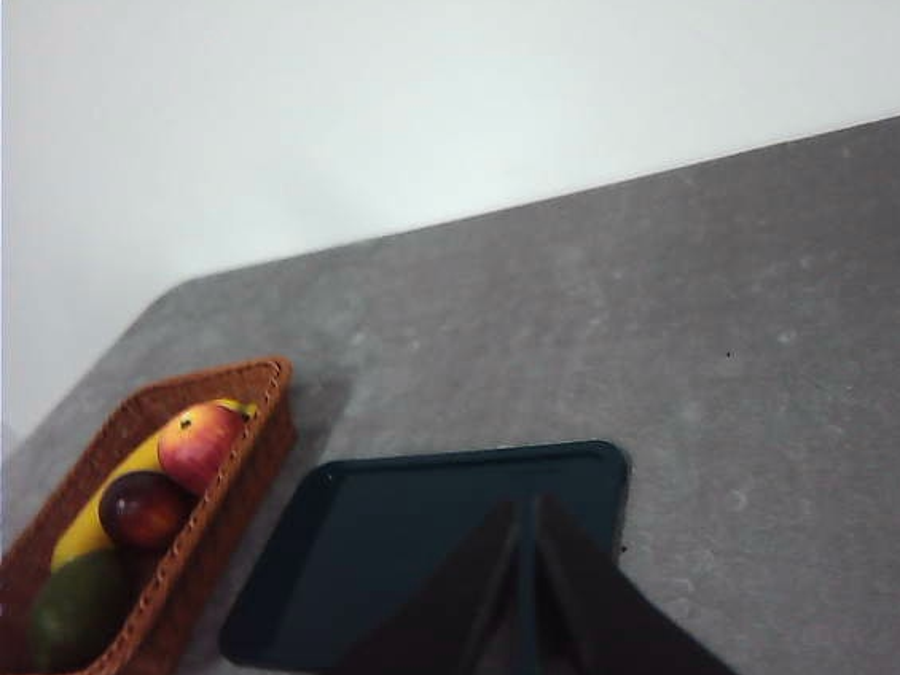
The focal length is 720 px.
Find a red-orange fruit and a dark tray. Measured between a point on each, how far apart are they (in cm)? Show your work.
Red-orange fruit: at (201, 446), depth: about 55.2 cm
Dark tray: at (422, 548), depth: about 48.0 cm
Gap across the image: about 18.8 cm
Depth gap = 55.2 - 48.0 = 7.2 cm
Total distance = sqrt(gap across the image^2 + depth gap^2) = sqrt(18.8^2 + 7.2^2) = 20.1 cm
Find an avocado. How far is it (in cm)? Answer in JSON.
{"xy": [74, 608], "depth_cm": 48.3}
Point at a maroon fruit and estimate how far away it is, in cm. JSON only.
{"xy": [148, 510], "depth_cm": 54.0}
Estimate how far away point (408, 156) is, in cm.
81.8
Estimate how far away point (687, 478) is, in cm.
44.8
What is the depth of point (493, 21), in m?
0.701
